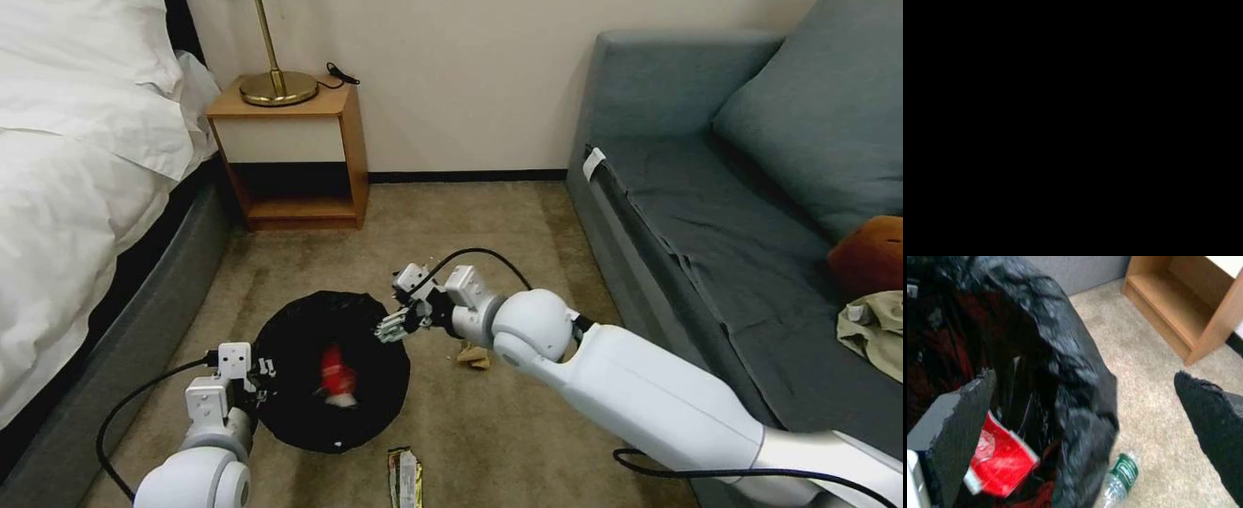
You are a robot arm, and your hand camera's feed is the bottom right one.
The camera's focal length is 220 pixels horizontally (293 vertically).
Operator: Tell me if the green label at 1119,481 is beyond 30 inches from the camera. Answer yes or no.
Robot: no
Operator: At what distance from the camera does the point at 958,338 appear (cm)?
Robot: 26.0 centimeters
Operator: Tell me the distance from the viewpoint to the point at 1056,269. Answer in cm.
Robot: 82.8 centimeters
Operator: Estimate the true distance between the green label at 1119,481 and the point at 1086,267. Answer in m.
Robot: 0.669 meters
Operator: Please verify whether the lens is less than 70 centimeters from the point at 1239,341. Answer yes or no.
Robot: no
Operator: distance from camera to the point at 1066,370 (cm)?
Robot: 18.9 centimeters
